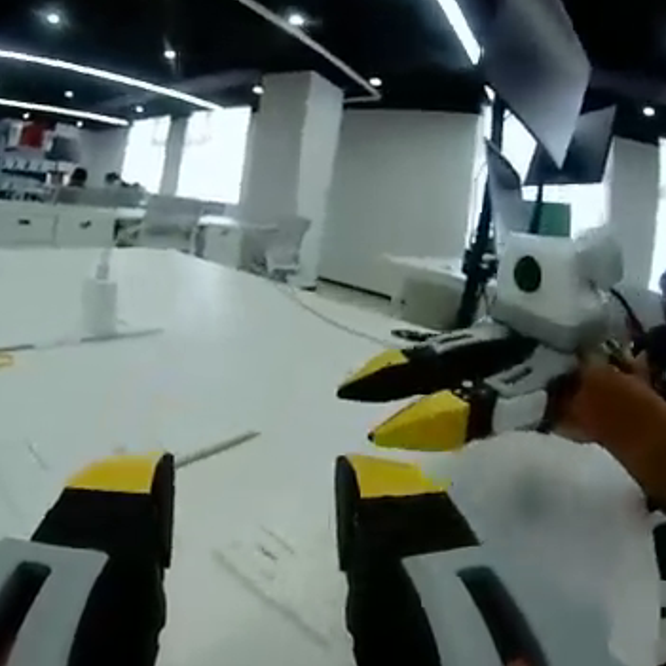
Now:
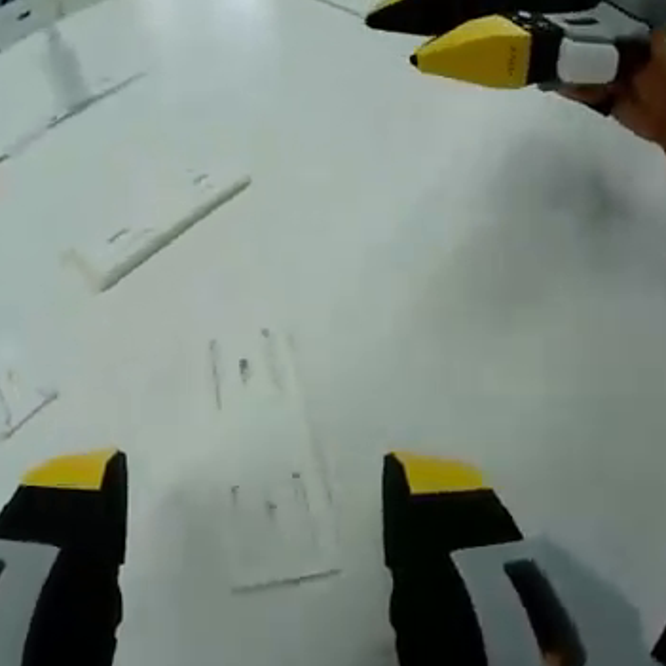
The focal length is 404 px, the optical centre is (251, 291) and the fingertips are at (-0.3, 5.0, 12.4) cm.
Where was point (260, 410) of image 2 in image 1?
[274, 584]
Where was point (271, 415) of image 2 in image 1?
[282, 588]
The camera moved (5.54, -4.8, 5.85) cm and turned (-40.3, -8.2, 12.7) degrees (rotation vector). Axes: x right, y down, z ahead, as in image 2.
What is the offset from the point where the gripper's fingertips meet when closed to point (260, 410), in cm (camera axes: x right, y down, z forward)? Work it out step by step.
In image 1: (274, 584)
Lens distortion: too large to triangulate
Estimated depth ≈ 16.2 cm
Right of the camera = (x - centre x) * depth / focal length = (260 - 251) * 16.2 / 404 = 0.4 cm
Down from the camera = (y - centre y) * depth / focal length = (410 - 291) * 16.2 / 404 = 4.8 cm
Offset = (right, down, depth) - fingertips = (0.4, 4.8, 16.2) - (-0.3, 5.0, 12.4) = (0.7, -0.2, 3.8) cm
If I closed now, would that point be between the fingertips? no
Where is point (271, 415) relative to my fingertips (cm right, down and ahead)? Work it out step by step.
In image 1: (282, 588)
Lens distortion: too large to triangulate
Estimated depth ≈ 16.0 cm
Right of the camera ≈ 0.8 cm
Down from the camera ≈ 5.1 cm
Offset = (right, down, depth) - fingertips = (0.8, 5.1, 16.0) - (-0.3, 5.0, 12.4) = (1.1, 0.1, 3.6) cm
If I closed now, would that point be between the fingertips? no
